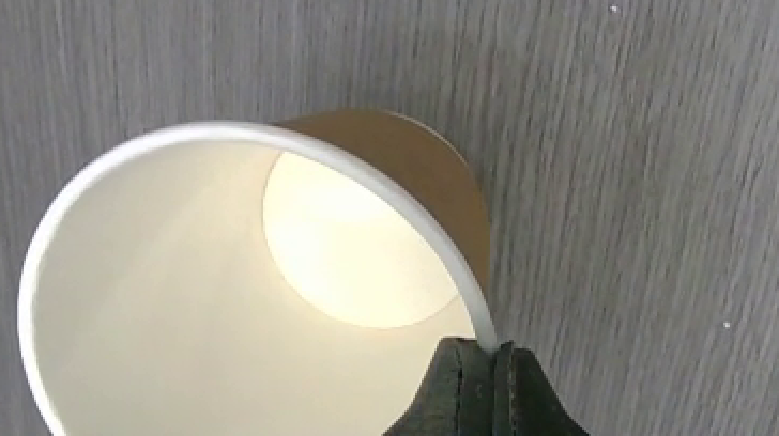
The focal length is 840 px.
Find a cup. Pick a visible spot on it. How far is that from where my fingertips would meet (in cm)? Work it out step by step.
Where the fingertips would meet: at (490, 364), depth ≈ 14.9 cm
Cup: at (242, 293), depth ≈ 20.6 cm
Forward = object depth - fingertip depth = 20.6 - 14.9 = 5.7 cm
Right of the fingertips ≈ -6.2 cm
Down from the fingertips ≈ -1.0 cm
Total distance = √(forward² + right² + down²) = √(5.7² + (-6.2)² + (-1.0)²) = 8.5 cm
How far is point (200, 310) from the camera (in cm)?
19.3
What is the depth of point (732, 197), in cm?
22.6
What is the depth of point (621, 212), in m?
0.236
